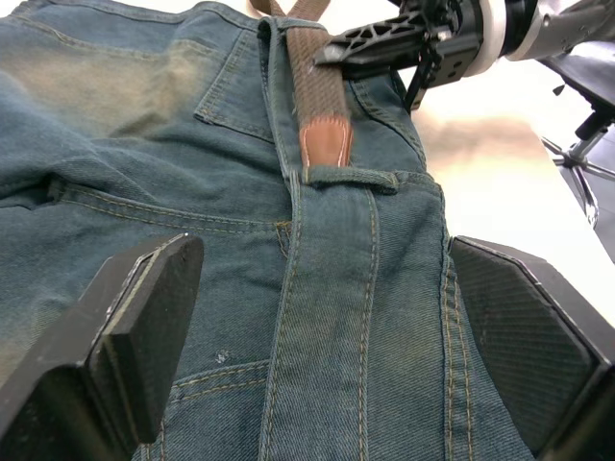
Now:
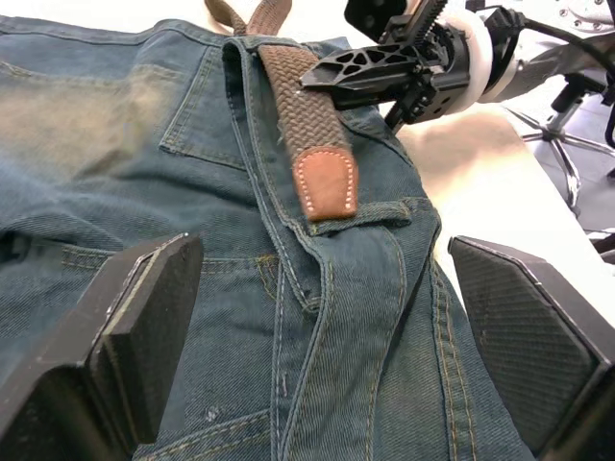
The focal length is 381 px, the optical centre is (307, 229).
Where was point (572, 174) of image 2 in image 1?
[591, 203]
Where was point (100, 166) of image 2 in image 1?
[135, 127]
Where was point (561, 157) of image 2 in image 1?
[581, 184]
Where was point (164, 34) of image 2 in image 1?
[203, 14]
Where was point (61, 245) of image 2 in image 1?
[93, 192]
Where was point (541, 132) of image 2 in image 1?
[563, 158]
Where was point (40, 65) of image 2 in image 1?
[86, 34]
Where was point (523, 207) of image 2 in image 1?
[537, 209]
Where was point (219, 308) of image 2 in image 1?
[236, 264]
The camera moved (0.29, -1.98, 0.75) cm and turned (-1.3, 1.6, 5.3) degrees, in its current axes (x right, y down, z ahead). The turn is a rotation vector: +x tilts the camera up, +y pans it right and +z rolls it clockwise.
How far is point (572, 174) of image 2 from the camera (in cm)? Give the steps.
In image 1: (591, 203)
Lens distortion: small
Corrected for the turn = (591, 203) rotated by (1.3, -1.6, -5.3) degrees = (572, 170)
Disparity in y = 170 - 174 = -4 px, too small to triangulate
Estimated depth: about 122.2 cm
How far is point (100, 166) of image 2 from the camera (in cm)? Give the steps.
In image 1: (135, 127)
Lens distortion: small
Corrected for the turn = (135, 127) rotated by (1.3, -1.6, -5.3) degrees = (112, 133)
Disparity in y = 133 - 166 = -33 px
Pixels from centre = 133 - 229 = -96 px
Depth = (focal length * move down - pixels from centre * move ahead) / disparity = (381 * (-1.98) - (-96) * 0.75) / (-33) = (-754.38 - (-72)) / (-33) = -682.38 / (-33) = 20.7 cm
